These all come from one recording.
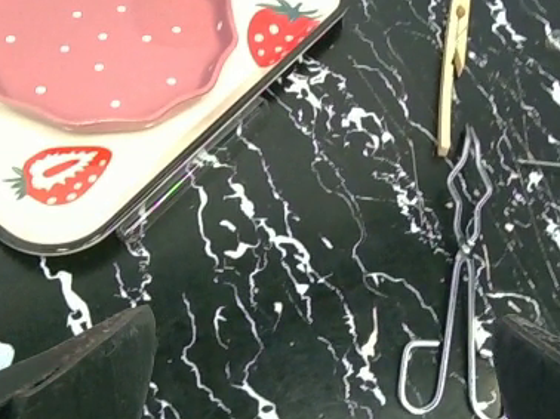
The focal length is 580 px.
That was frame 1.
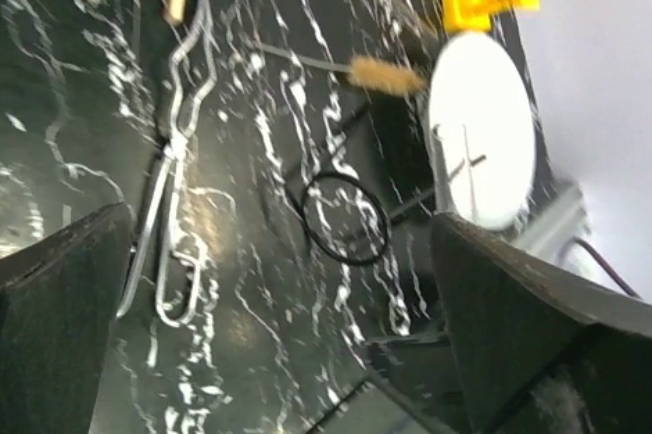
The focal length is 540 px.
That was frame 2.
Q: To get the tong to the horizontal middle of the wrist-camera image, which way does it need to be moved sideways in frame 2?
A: Right
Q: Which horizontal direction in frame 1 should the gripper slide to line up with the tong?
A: Right
